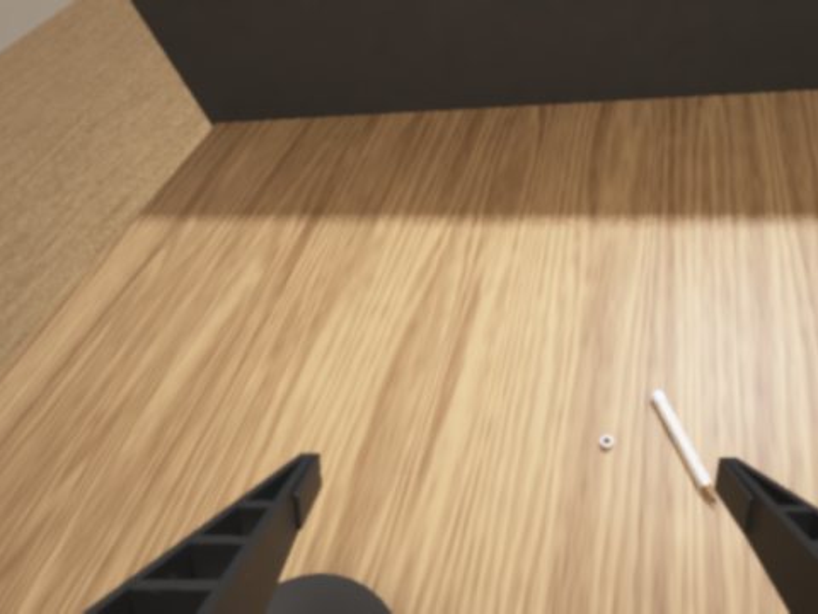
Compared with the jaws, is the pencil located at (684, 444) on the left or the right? Right, I think.
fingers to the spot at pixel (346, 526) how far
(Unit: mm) Around 384 millimeters to the spot at pixel (346, 526).
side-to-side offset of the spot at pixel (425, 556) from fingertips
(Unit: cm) Approximately 5.5 centimeters left.
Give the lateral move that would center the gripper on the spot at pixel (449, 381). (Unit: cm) Roughly 4.2 centimeters left.
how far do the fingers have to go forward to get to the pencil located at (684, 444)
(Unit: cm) That'd be 27.7 centimeters.
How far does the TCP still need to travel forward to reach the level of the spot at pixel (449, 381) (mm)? Looks like 380 millimeters.
